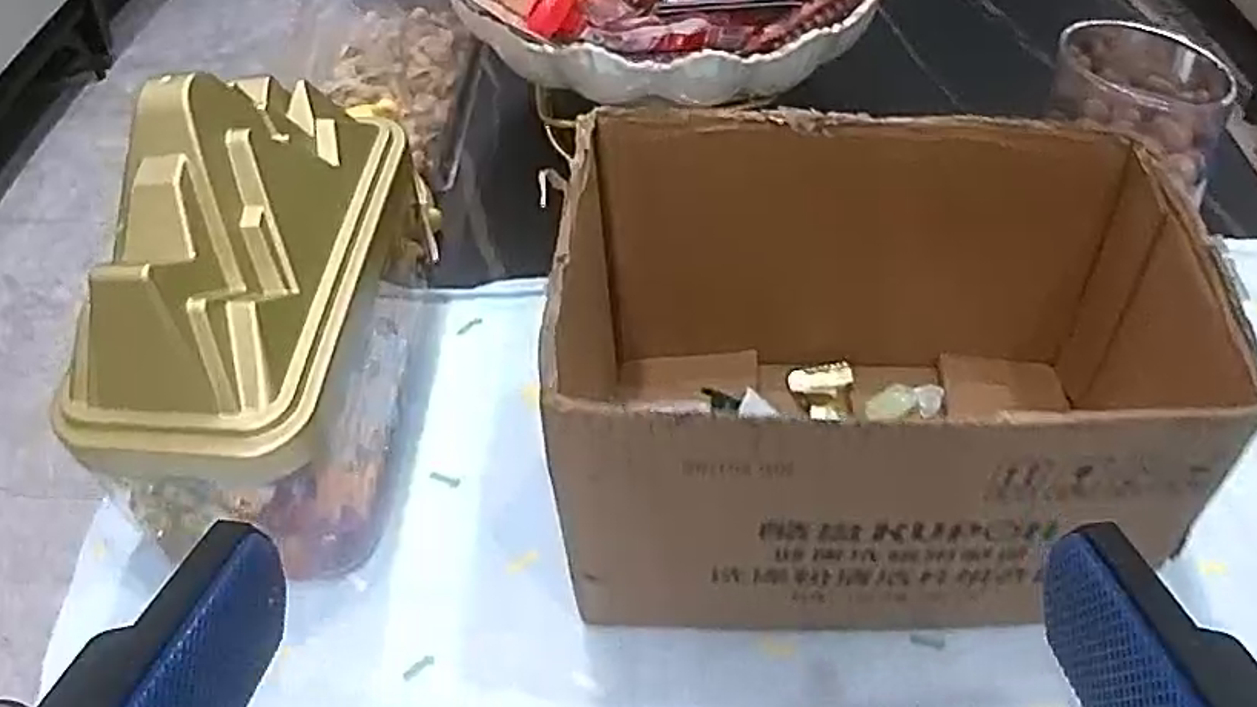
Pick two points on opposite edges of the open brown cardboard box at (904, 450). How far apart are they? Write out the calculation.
Real size: about 20.4 cm
Endpoints: (903, 629), (908, 119)
Apparent size = sqrt((908 - 903)^2 + (629 - 119)^2) = 510 px
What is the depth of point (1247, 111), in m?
1.341
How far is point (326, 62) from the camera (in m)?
0.534
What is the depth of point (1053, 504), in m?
0.288
